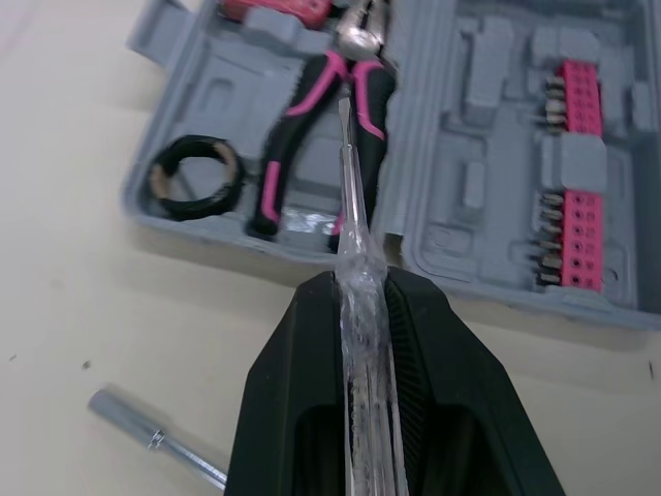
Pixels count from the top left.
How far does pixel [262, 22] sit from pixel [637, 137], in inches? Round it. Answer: about 8 in
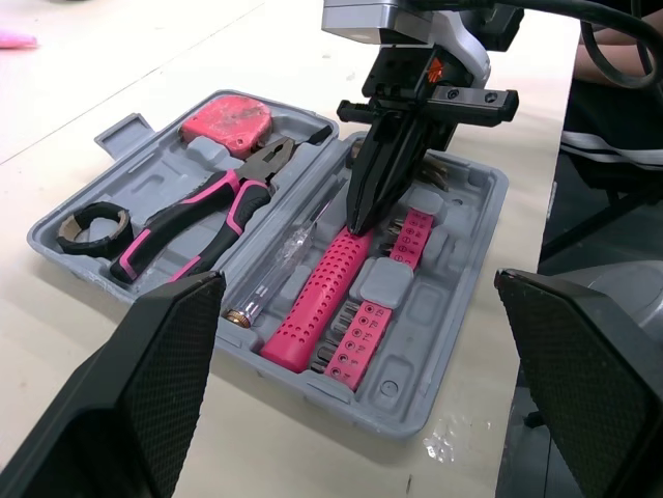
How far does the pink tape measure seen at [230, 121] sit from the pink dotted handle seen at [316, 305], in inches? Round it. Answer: about 7 in
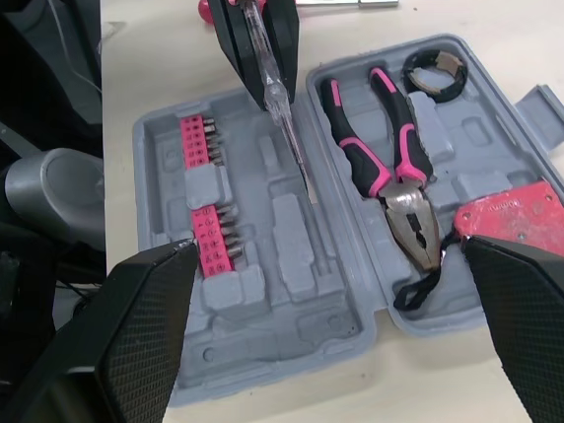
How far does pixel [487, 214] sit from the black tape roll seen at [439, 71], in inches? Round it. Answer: about 5 in
